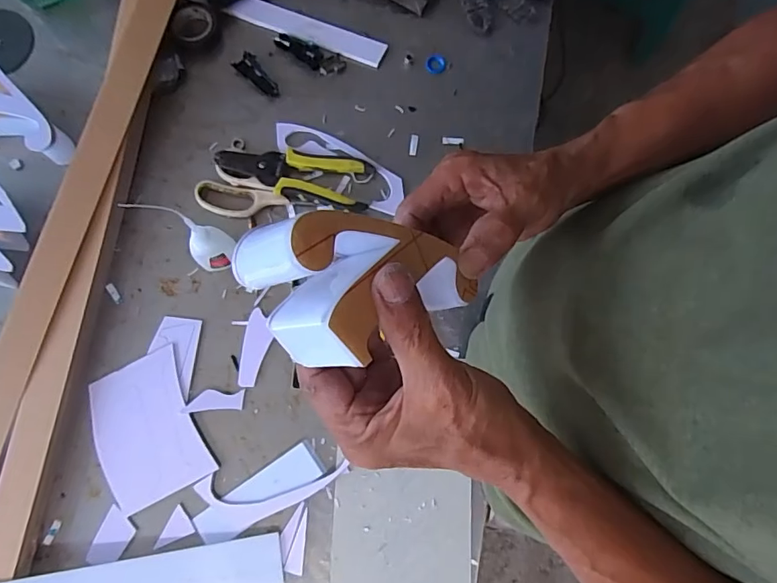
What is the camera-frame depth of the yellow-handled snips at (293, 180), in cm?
56.2
